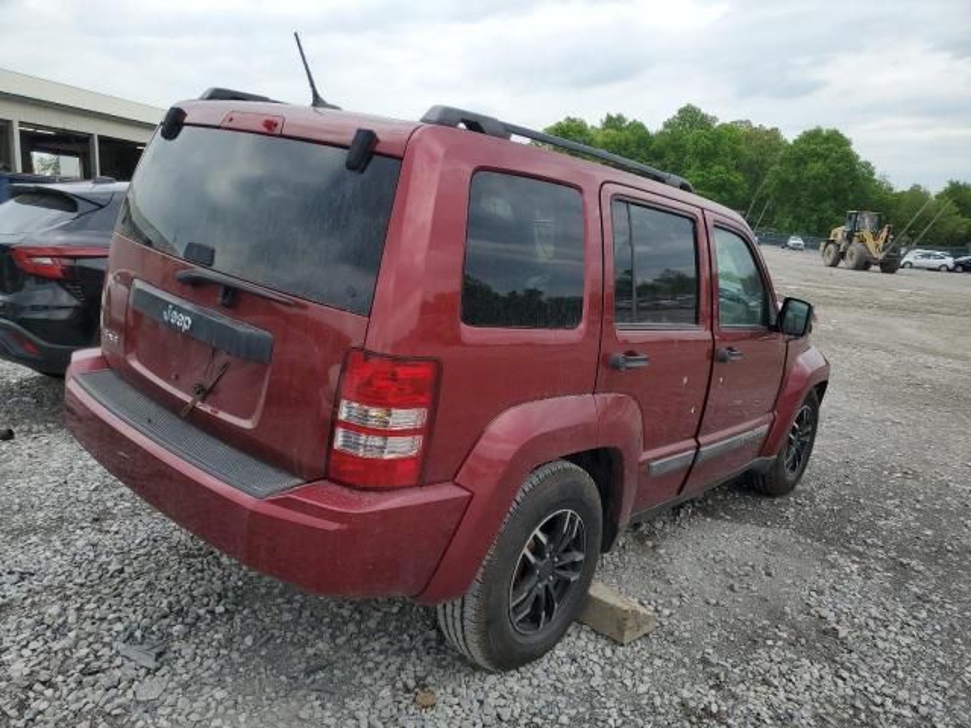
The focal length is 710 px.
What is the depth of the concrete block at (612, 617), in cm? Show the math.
Edges: (587, 594), (653, 630)
True span ~ 30.8 cm
Span in the image = sqrt((653 - 587)**2 + (630 - 594)**2) = 75 px
Distance from the camera = focal length * true span / span in the image = 710 * 30.8 / 75 = 291.6 cm
